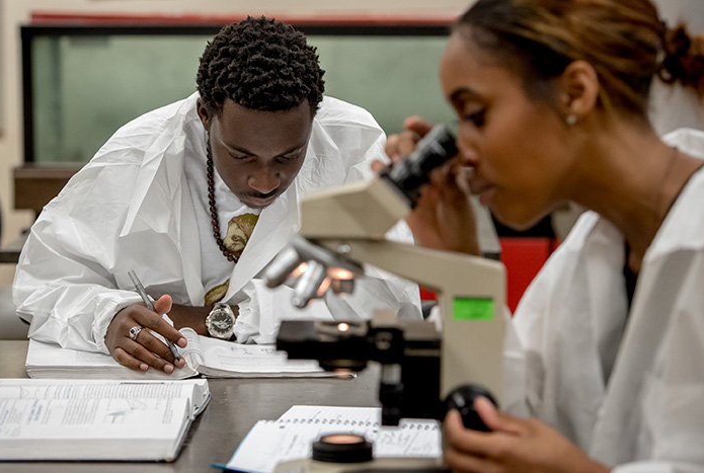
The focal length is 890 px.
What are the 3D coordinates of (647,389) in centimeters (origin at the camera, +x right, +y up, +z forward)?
(32, -16, 96)

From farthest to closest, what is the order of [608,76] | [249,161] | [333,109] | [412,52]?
[412,52] → [333,109] → [249,161] → [608,76]

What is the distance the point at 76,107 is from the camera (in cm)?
363

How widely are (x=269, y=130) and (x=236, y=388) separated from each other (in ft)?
1.61

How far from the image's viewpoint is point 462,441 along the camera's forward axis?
94 centimetres

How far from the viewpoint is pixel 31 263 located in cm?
181

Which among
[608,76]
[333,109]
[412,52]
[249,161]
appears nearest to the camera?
[608,76]

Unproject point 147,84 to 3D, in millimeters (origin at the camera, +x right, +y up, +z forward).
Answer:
(-826, 614, 3633)

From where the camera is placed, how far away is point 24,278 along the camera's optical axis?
5.93 ft

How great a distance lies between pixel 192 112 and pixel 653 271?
1.23 metres

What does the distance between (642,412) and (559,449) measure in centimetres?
12

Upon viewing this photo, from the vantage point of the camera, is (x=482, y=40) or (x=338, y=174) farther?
(x=338, y=174)

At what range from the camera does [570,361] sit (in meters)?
1.14

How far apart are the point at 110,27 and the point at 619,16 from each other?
9.52ft

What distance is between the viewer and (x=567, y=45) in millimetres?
977

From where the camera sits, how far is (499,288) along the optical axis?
38.5 inches

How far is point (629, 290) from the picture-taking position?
3.83 feet

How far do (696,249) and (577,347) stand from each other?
27 cm

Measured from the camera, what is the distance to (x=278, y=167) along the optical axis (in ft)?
5.72

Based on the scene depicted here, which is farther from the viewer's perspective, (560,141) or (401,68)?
(401,68)

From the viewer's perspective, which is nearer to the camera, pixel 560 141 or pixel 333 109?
pixel 560 141

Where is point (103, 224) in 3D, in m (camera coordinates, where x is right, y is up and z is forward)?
(-0.51, 0.02, 1.85)

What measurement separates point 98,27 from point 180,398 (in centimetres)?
259
